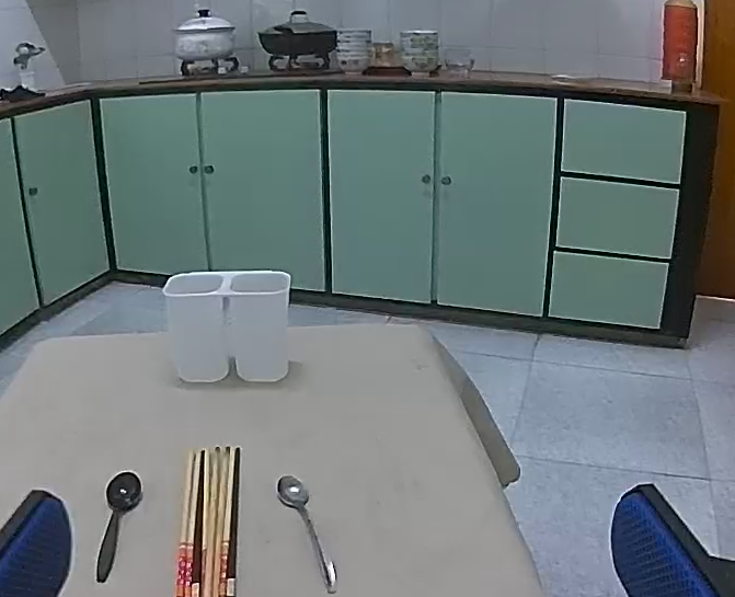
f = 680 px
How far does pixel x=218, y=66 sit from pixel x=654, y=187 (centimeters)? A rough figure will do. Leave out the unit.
163
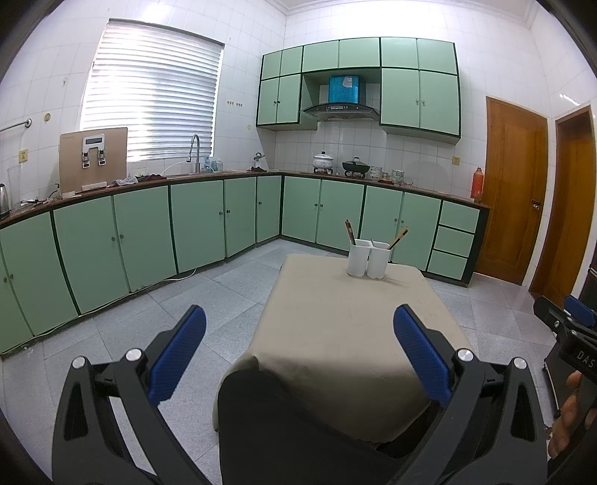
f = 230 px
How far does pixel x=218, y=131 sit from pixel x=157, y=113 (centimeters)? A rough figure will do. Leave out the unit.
77
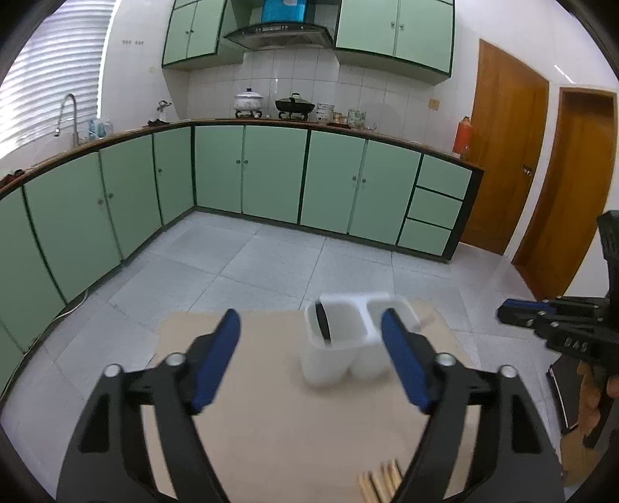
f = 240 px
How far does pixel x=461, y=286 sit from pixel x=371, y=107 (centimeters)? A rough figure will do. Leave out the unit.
156
